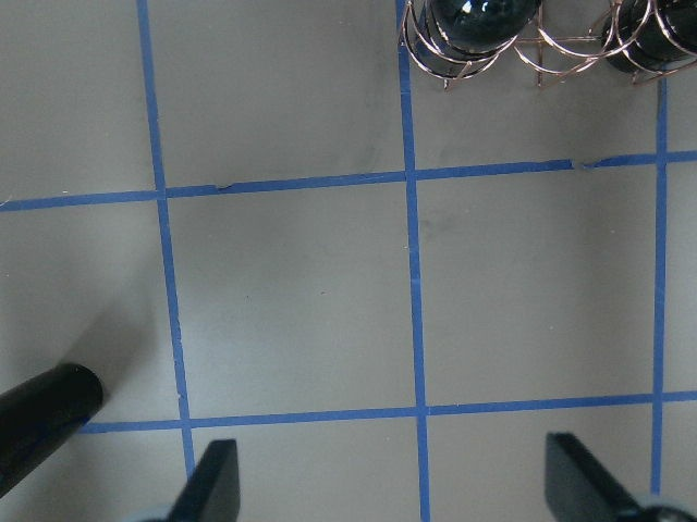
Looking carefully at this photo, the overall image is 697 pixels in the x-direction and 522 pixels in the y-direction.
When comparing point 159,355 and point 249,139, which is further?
point 159,355

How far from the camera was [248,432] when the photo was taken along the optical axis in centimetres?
52.4

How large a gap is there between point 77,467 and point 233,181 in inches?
13.83

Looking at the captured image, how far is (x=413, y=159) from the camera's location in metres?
0.483

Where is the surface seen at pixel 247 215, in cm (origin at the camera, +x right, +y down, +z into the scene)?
(-10.5, -4.1, 49.4)

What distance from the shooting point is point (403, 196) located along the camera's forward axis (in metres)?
0.488

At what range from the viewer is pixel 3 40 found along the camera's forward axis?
0.479m

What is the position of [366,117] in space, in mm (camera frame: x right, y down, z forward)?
(11, -133, 479)

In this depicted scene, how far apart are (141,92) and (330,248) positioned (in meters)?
0.235

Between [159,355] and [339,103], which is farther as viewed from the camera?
[159,355]

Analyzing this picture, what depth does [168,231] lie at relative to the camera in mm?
499

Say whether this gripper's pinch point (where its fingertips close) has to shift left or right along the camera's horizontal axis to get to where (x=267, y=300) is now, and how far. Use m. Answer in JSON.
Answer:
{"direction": "left", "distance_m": 0.099}

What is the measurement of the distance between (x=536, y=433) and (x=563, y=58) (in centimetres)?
36.9

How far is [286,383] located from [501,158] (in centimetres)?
30.9

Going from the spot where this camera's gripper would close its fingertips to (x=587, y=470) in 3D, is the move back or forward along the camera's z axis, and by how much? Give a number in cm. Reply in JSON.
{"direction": "back", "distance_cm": 3.8}

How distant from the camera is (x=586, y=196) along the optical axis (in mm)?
483

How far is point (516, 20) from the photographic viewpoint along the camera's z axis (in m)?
0.308

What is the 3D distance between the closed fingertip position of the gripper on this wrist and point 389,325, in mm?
346

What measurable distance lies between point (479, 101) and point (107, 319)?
1.402 ft

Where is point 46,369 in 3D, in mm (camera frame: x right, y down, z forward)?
(-322, 116, 522)

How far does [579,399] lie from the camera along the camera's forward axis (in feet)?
1.672

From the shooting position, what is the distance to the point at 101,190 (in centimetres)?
49.5

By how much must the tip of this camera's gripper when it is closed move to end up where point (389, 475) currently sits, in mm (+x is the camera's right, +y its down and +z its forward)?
(25, 168, 366)

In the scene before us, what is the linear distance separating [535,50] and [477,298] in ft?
0.785
